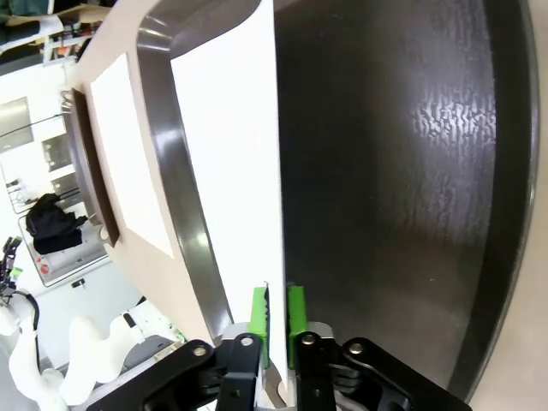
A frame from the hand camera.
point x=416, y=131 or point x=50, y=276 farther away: point x=50, y=276
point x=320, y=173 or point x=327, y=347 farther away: point x=320, y=173
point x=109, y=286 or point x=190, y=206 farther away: point x=109, y=286
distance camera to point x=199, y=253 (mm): 317
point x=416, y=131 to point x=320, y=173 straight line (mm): 64
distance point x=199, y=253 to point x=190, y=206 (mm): 52
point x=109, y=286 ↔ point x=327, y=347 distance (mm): 4910
